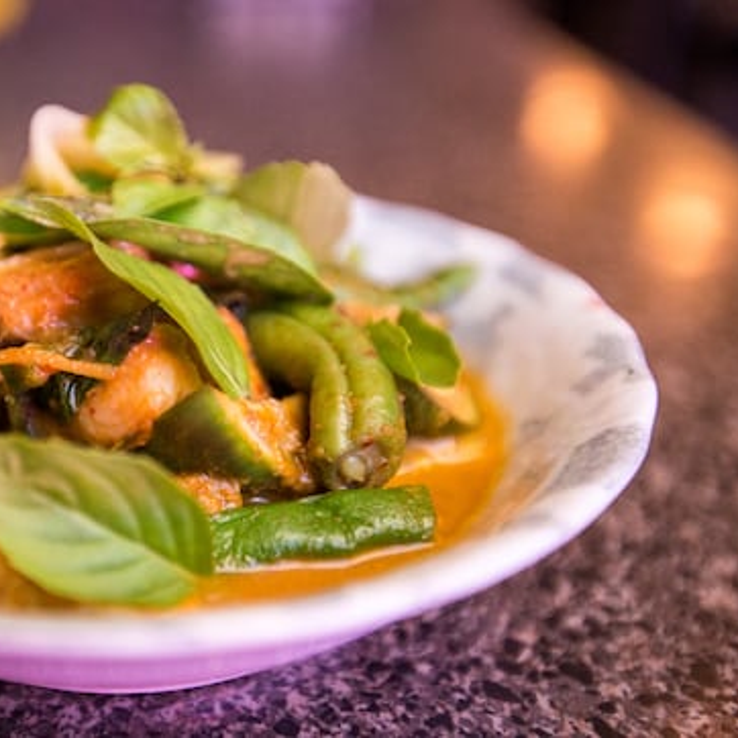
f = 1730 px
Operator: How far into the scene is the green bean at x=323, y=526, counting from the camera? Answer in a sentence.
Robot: The green bean at x=323, y=526 appears at a camera distance of 33.0 cm.
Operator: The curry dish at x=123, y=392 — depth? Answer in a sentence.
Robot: From the lens, the curry dish at x=123, y=392 is about 33.8 cm away.
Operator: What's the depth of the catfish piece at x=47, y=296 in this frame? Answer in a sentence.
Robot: The distance from the camera to the catfish piece at x=47, y=296 is 35.6 cm.
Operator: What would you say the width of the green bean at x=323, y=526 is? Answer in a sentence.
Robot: The real-world width of the green bean at x=323, y=526 is close to 1.2 cm.
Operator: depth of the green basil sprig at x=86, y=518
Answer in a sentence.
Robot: The estimated depth of the green basil sprig at x=86, y=518 from the camera is 29.1 cm.
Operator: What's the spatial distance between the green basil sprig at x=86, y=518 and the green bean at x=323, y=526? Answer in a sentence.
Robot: A straight line from the green basil sprig at x=86, y=518 to the green bean at x=323, y=526 would be 5.9 cm long.
